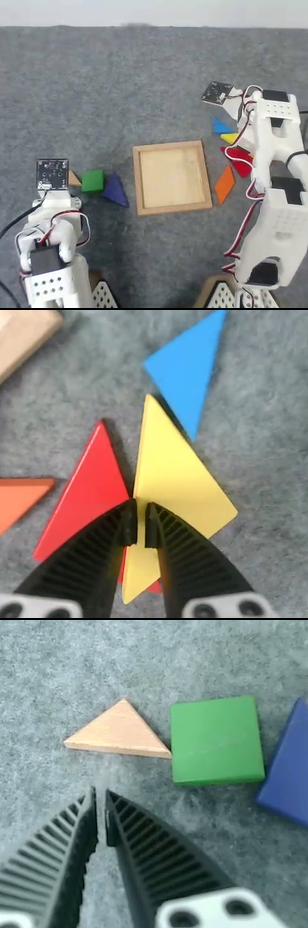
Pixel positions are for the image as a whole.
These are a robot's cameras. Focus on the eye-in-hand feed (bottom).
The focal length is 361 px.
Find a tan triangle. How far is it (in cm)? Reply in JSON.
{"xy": [119, 734], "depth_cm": 16.6}
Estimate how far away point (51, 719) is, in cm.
18.1
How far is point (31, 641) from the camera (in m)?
0.193
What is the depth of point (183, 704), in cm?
15.9
